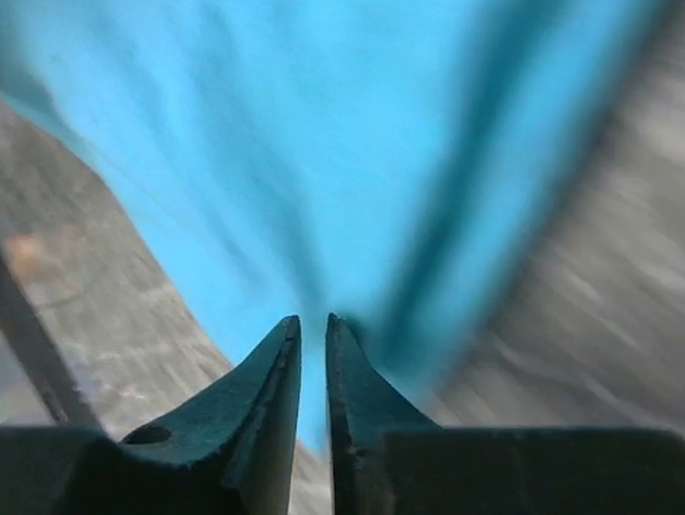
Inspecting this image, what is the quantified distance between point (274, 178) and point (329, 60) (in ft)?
0.117

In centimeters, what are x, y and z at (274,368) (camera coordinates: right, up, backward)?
(-1.4, -2.2, -11.3)

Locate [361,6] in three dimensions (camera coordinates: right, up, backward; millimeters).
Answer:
(4, 50, -115)

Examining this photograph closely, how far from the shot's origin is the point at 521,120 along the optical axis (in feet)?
0.360

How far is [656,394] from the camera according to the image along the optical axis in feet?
0.397

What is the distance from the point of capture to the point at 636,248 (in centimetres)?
11.3

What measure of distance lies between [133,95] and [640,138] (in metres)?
0.139

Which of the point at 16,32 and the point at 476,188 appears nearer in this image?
the point at 476,188

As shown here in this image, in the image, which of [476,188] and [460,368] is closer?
[476,188]

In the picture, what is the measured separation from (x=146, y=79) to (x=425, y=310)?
0.105 m

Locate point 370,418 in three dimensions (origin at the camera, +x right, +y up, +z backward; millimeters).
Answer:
(4, -23, -84)

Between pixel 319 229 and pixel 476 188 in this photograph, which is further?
pixel 319 229

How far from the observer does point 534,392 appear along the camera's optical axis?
143 mm

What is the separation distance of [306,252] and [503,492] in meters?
0.122

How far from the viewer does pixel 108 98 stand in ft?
0.590

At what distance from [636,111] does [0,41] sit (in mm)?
215

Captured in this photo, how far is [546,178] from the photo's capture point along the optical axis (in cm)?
11.6

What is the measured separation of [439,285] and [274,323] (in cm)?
6.1

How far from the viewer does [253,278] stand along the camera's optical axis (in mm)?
171

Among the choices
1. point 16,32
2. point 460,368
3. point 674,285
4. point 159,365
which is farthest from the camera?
point 159,365

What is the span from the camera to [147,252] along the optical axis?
27.4cm

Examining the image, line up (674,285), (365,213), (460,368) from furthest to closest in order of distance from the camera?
(460,368), (365,213), (674,285)

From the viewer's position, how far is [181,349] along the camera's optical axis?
0.287 metres
